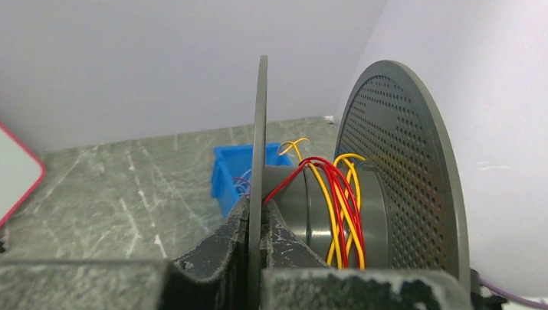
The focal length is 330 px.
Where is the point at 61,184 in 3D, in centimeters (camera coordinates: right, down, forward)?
(-41.5, 5.7, 63.8)

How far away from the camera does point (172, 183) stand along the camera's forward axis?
0.710m

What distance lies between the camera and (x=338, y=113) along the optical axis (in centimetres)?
108.6

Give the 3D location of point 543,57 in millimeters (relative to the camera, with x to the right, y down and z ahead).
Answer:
(503, -183, 617)

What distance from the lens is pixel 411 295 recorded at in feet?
0.105

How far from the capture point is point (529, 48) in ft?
2.076

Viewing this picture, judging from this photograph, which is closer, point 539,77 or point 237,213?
point 237,213

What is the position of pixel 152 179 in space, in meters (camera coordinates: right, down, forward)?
(-0.260, 0.053, 0.706)

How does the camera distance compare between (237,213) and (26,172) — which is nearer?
(237,213)

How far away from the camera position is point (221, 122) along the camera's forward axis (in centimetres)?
88.7

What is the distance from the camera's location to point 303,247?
0.090 metres

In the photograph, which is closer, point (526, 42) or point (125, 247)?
point (125, 247)

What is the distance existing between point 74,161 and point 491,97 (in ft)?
2.916

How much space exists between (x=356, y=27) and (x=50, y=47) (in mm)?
705

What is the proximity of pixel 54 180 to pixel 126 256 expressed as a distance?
0.229 m

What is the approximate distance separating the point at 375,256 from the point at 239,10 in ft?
2.157

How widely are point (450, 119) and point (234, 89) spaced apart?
0.525m

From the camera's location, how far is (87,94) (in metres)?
0.659

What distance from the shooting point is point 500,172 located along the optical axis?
706 mm

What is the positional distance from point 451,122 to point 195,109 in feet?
2.011

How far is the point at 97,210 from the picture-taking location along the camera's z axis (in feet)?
2.020

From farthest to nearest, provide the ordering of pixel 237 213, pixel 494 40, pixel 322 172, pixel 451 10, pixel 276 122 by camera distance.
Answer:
1. pixel 276 122
2. pixel 451 10
3. pixel 494 40
4. pixel 322 172
5. pixel 237 213

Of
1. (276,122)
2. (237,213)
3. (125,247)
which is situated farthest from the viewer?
(276,122)
